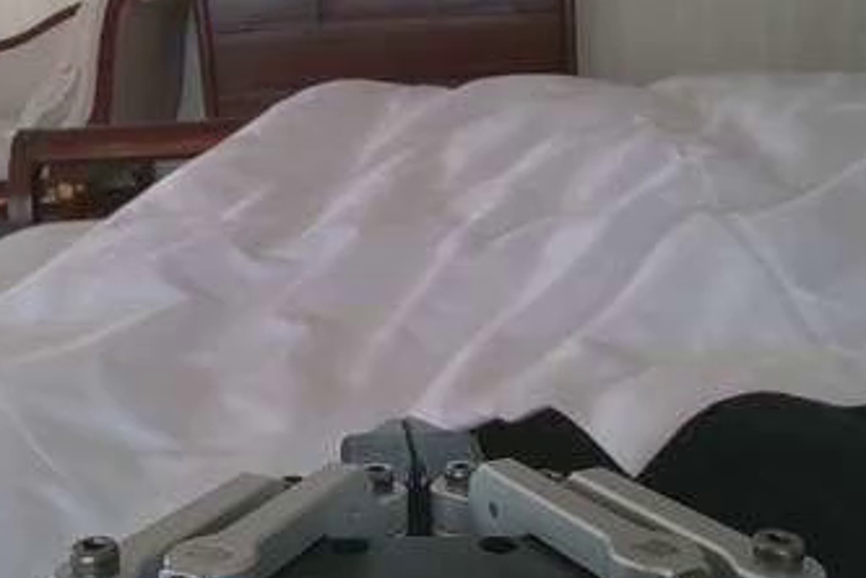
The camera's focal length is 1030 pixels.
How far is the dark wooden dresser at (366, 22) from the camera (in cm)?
302.4
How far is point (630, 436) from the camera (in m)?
0.402
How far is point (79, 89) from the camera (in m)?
2.967
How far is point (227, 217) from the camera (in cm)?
75.9
